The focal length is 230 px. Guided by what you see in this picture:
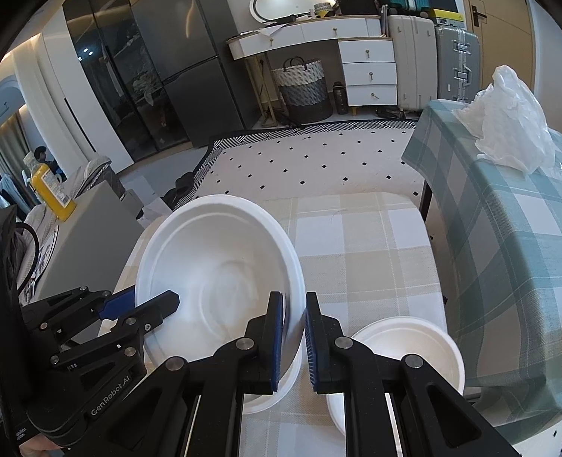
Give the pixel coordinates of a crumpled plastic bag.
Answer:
[512, 135]

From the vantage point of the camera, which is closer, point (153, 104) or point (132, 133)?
point (153, 104)

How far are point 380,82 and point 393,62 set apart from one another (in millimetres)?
197

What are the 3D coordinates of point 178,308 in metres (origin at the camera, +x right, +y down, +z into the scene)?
(-0.084, 0.064, 0.164)

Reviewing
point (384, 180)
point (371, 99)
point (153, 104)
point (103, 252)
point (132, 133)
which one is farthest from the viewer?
point (132, 133)

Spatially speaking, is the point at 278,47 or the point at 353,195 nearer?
the point at 353,195

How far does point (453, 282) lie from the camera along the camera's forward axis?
35.6 cm

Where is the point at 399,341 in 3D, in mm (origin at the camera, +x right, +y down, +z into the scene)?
(131, 125, 208)

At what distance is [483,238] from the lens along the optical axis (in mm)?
250

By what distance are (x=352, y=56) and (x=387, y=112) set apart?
52.7 cm

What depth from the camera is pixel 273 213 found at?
44.0 cm

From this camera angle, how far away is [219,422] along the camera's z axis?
0.041 meters

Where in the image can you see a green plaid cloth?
(512, 239)

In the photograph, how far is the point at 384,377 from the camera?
0.198ft

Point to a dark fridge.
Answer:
[176, 52]

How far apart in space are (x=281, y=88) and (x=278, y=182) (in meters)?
0.922

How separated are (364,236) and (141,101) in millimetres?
2458

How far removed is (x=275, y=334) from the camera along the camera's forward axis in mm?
86

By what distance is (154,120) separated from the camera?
1917mm

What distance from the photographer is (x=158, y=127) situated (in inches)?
77.59
